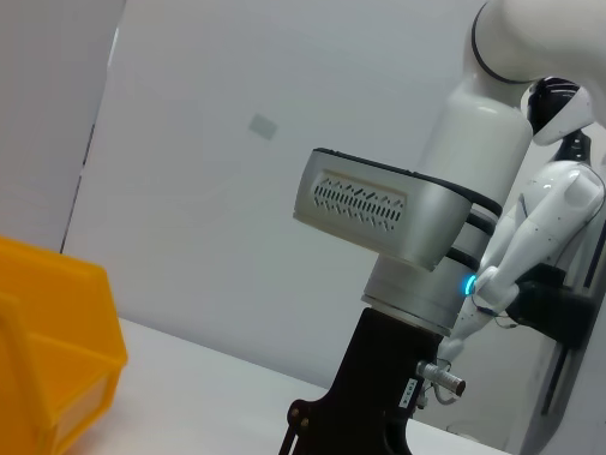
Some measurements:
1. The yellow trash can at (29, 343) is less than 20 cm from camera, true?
No
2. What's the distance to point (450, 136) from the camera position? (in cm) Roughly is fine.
49 cm
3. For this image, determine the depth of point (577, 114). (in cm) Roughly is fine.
201 cm
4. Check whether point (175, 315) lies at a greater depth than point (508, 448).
No
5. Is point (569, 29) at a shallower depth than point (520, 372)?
Yes
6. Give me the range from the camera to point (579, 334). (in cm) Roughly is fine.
194 cm
